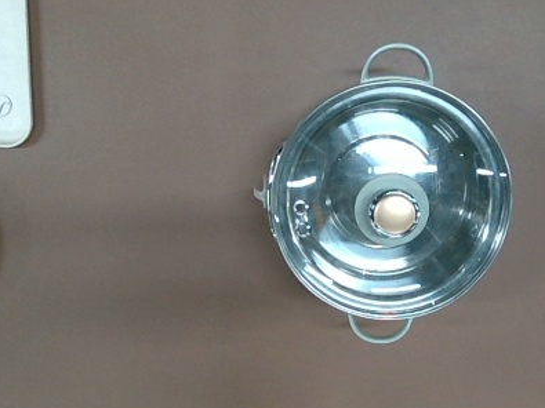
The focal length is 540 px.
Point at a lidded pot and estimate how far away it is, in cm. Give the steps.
Location: (391, 215)
Opposite edges: (302, 283), (479, 117)
Size in pixels = √((479 - 302)² + (283 - 117)²) = 243 px
True size ≈ 24.2 cm
Depth = focal length · true size / size in pixels = 540 · 24.2 / 243 = 53.8 cm
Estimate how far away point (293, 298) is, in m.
0.697
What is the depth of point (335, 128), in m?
0.560
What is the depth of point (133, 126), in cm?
65.2
